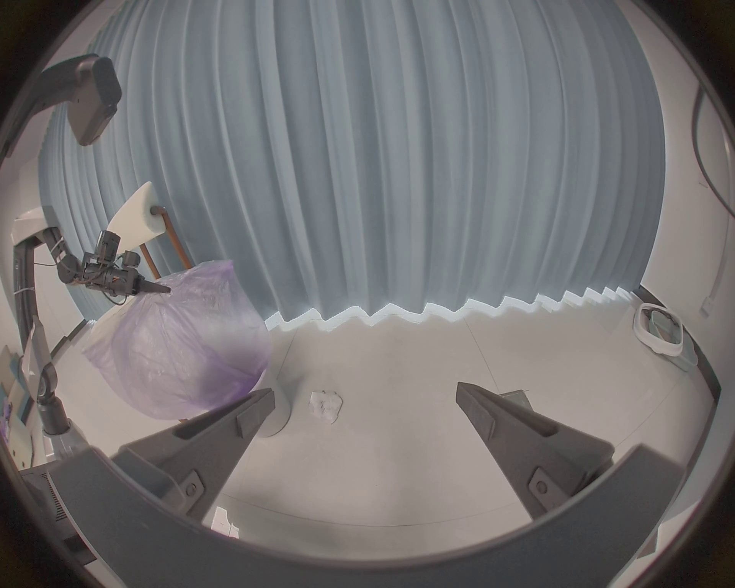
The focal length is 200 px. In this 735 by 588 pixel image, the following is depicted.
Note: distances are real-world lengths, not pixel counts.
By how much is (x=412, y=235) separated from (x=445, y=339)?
0.437m

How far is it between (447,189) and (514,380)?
71.0 centimetres

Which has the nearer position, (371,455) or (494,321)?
(371,455)

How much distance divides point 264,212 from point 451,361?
896 millimetres

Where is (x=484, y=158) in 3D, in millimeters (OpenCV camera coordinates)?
(401, -464, 538)

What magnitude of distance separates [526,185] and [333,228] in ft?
2.528

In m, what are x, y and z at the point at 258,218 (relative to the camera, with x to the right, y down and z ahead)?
(-0.407, -0.287, 0.667)

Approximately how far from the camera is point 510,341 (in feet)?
2.332

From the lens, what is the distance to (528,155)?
503mm

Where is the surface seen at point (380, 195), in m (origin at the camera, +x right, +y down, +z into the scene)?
(0.048, -0.355, 0.669)

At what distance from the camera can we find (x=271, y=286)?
2.677 ft

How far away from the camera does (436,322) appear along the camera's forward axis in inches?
34.12

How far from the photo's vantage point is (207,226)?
728mm

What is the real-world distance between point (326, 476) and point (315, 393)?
233 mm

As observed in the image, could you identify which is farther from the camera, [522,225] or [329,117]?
[522,225]

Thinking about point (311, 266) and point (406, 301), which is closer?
point (311, 266)

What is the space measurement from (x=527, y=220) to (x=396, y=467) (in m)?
0.969

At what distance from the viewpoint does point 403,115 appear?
0.483 meters

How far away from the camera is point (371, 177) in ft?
2.000

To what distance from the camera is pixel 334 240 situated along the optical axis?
0.782 metres

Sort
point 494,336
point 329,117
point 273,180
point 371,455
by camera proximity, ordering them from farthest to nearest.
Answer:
point 494,336 → point 273,180 → point 329,117 → point 371,455

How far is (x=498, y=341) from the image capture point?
0.724 meters

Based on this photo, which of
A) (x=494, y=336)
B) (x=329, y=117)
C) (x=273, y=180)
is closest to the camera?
(x=329, y=117)
